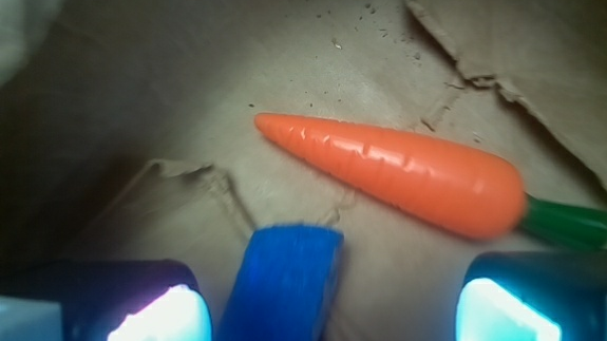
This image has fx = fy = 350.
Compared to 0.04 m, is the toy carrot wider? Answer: No
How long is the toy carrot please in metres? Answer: About 0.122 m
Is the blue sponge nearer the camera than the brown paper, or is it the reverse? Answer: The blue sponge
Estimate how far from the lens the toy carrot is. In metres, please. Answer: About 0.114 m
